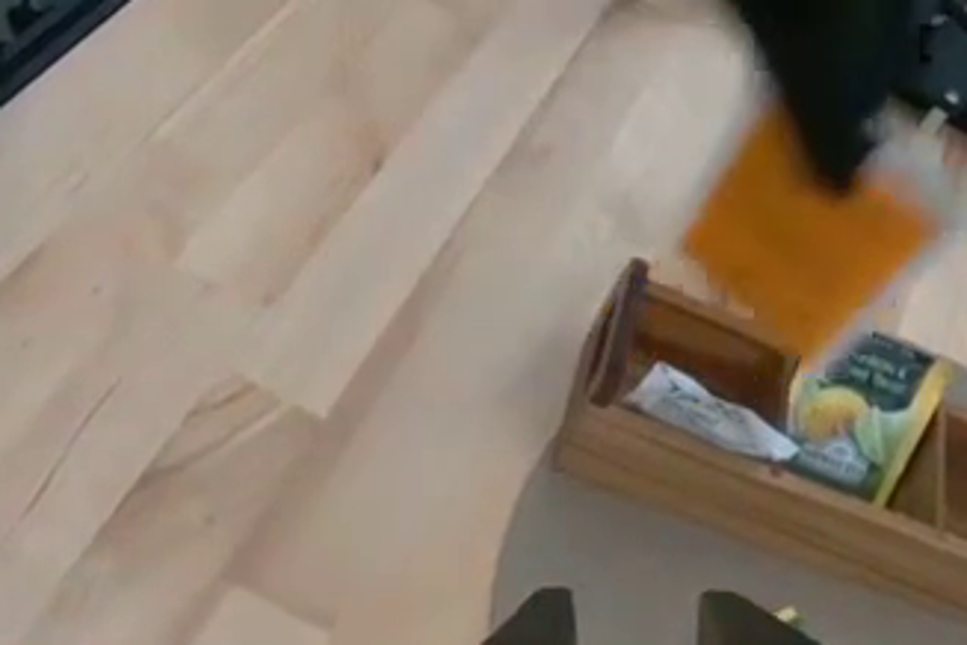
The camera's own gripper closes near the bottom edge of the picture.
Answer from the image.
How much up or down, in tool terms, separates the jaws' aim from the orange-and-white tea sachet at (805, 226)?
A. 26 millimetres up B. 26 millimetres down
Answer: A. 26 millimetres up
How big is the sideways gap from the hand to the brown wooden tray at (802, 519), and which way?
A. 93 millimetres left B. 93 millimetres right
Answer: B. 93 millimetres right
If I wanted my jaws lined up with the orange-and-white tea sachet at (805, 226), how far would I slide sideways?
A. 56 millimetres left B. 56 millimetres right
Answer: B. 56 millimetres right
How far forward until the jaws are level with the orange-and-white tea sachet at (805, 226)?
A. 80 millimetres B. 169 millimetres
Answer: B. 169 millimetres
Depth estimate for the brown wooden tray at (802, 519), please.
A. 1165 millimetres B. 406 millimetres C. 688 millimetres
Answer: B. 406 millimetres
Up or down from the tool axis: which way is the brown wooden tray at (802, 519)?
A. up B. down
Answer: B. down
